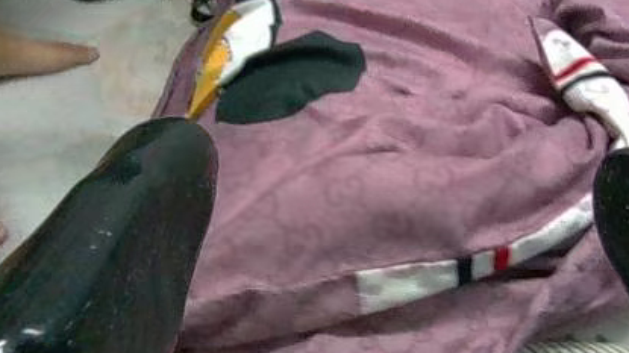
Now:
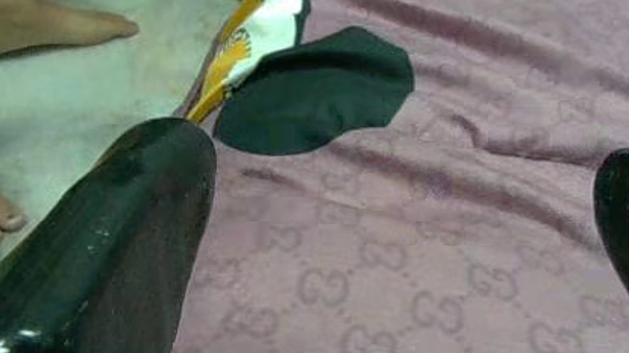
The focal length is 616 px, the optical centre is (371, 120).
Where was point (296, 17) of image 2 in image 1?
[270, 26]
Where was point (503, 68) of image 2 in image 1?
[440, 57]
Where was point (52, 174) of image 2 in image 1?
[28, 191]
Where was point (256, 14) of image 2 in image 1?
[235, 27]
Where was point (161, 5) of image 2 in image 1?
[120, 31]
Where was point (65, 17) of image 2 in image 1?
[27, 47]
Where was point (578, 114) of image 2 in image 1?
[496, 85]
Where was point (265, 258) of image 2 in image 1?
[281, 179]
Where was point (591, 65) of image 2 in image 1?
[506, 52]
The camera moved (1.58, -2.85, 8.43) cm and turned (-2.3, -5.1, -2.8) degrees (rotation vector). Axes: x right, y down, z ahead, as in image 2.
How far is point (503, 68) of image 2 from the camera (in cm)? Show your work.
Match in image 1: (440, 57)
Lens distortion: small
Corrected for the turn = (440, 57) rotated by (2.3, 5.1, 2.8) degrees = (500, 36)
Disparity in y = 36 - 68 = -32 px
Pixels from centre = 36 - 120 = -84 px
Depth = (focal length · move down - pixels from centre · move ahead) / disparity = (616 · (-2.85) - (-84) · 8.43) / (-32) = (-1755.6 - (-708.12)) / (-32) = -1047.48 / (-32) = 32.7 cm
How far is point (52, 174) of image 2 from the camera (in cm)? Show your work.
Match in image 1: (28, 191)
Lens distortion: small
Corrected for the turn = (28, 191) rotated by (2.3, 5.1, 2.8) degrees = (95, 149)
Disparity in x = 95 - 52 = 43 px
Pixels from centre = 95 - 371 = -276 px
Depth = (focal length · move right - pixels from centre · move ahead) / disparity = (616 · 1.58 - (-276) · 8.43) / 43 = (973.28 - (-2326.68)) / 43 = 3299.96 / 43 = 76.7 cm
